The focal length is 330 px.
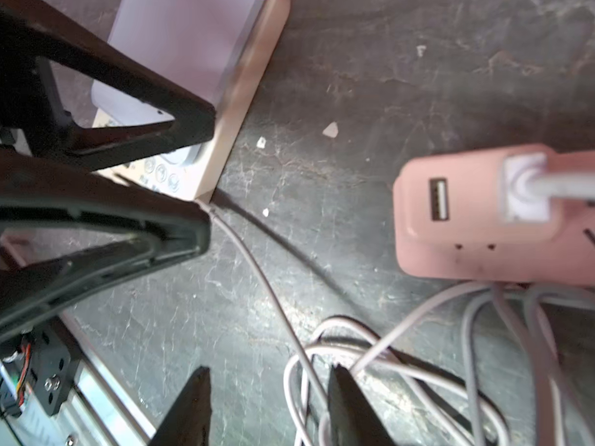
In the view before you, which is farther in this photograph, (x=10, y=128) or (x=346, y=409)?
(x=10, y=128)

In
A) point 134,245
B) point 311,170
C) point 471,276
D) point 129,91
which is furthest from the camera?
point 311,170

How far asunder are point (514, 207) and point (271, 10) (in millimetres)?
168

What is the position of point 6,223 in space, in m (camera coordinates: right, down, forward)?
(-0.060, 0.000, 0.061)

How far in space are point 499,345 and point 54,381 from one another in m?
0.346

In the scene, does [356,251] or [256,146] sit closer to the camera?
[356,251]

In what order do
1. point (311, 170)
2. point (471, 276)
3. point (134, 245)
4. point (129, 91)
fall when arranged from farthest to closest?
point (311, 170)
point (471, 276)
point (129, 91)
point (134, 245)

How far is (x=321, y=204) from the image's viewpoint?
198mm

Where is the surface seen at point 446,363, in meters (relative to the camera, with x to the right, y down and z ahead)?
(0.071, 0.062, 0.171)

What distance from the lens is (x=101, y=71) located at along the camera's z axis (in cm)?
10.1

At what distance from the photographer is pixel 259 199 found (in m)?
0.216

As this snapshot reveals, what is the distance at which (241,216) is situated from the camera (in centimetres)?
22.2

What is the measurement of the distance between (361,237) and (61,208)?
0.149 meters

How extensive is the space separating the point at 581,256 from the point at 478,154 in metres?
0.062

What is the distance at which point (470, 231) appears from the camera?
0.102 m

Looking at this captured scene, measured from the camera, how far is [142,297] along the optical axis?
26.1 centimetres

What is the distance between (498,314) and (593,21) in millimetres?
124

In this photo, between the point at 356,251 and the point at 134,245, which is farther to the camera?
the point at 356,251

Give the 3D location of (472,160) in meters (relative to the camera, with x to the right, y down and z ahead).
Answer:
(0.050, -0.017, 0.101)

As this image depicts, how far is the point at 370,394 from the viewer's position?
0.186 m

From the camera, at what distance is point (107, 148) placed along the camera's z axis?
0.410 feet

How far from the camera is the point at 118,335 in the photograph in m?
0.273

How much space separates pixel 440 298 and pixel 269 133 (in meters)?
0.132
